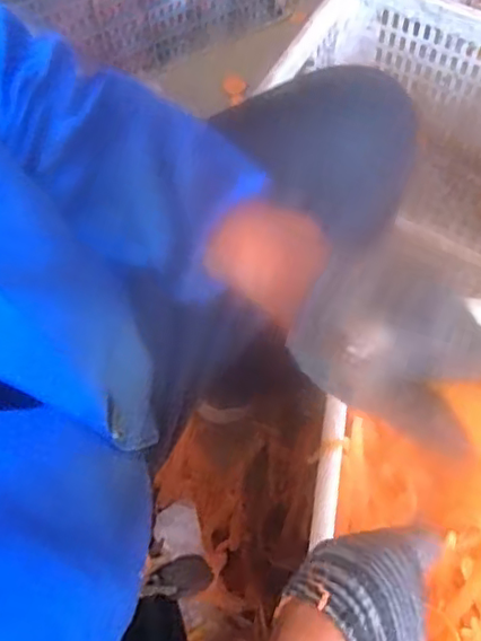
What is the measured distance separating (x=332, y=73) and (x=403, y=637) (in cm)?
42.4

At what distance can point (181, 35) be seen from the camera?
1.131 m

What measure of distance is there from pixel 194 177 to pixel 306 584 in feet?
0.842

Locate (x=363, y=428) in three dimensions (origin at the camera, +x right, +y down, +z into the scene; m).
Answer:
(0.127, 0.107, 0.689)

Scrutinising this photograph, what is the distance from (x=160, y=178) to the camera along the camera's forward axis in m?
0.379

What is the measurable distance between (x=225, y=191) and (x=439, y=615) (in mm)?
432

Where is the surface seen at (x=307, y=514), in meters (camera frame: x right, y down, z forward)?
(0.086, 0.235, 0.847)

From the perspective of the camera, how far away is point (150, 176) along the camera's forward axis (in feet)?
1.241

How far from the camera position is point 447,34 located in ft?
2.848

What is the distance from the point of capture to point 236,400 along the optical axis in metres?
0.929

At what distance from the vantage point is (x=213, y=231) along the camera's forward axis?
1.242ft

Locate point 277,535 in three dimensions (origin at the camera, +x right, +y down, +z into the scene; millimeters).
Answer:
(48, 258, 841)

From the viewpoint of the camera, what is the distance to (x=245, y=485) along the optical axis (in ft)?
2.903

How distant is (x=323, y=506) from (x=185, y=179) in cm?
33.0

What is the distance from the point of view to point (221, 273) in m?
0.380

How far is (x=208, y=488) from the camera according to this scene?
897 millimetres
